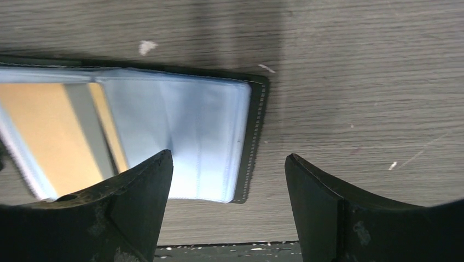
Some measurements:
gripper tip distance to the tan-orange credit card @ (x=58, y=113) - 10 centimeters.
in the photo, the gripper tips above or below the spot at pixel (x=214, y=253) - Above.
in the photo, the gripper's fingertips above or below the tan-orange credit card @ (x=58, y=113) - Below.
